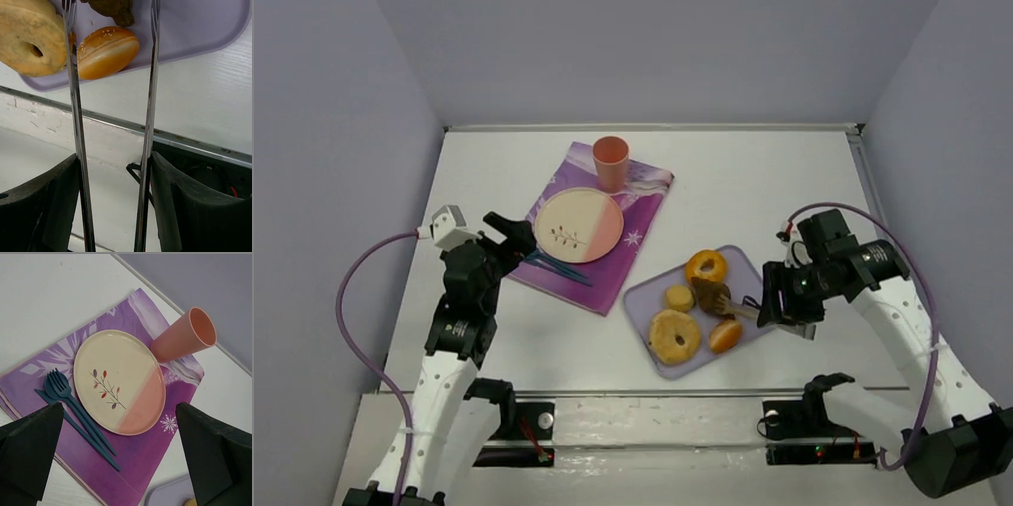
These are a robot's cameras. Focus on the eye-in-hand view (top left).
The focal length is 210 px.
Lateral shift needed to align the end effector with the orange seeded bun located at (106, 51) in cm?
Left 1.1 cm.
In the direction the gripper is pointing, how far off is the orange seeded bun located at (106, 51) in cm?
10.8 cm.
